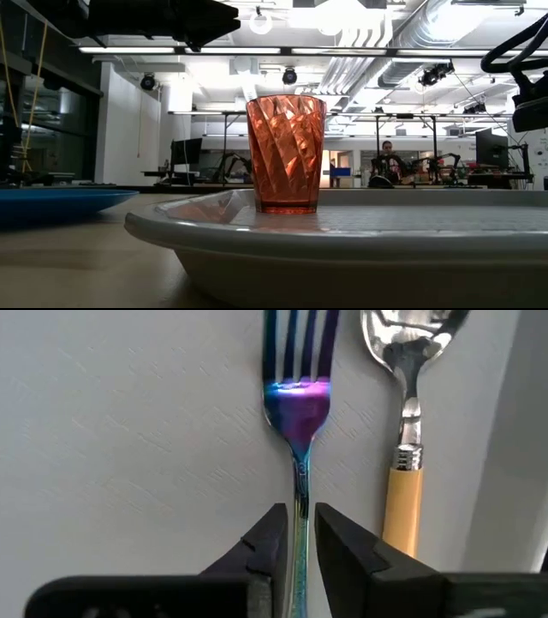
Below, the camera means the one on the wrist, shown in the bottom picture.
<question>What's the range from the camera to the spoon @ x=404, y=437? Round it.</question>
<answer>11 cm</answer>
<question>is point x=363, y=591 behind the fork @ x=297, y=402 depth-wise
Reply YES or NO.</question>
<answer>NO</answer>
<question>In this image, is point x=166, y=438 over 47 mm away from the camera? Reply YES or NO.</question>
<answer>YES</answer>
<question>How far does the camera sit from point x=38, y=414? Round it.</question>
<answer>9 cm</answer>
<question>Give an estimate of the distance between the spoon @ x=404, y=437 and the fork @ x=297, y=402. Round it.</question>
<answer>4 cm</answer>
